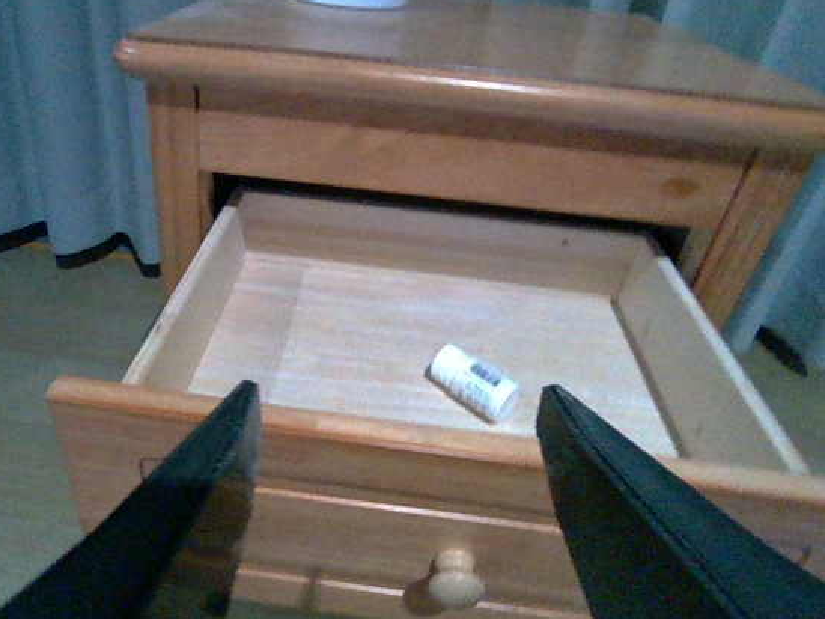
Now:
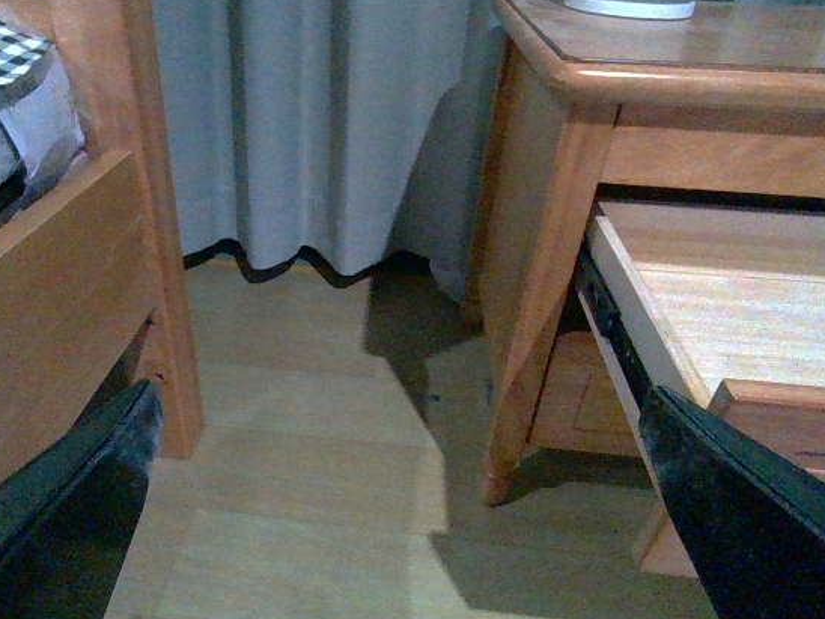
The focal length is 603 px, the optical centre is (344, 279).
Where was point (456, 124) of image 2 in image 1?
hidden
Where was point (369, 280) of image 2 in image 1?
hidden
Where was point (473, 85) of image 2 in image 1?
hidden
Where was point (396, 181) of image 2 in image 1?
hidden
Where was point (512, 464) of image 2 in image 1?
hidden
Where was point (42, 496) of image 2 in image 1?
on the gripper
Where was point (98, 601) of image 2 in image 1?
on the gripper
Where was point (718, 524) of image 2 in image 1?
on the gripper
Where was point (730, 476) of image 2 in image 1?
on the gripper
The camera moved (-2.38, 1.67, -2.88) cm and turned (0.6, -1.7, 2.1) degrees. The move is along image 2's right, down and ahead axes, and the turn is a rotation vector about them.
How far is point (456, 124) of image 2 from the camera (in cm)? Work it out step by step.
In image 1: hidden, so can't triangulate
Depth by eye ≈ 87.7 cm
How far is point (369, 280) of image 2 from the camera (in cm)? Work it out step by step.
In image 1: hidden, so can't triangulate
Depth by eye ≈ 108.8 cm
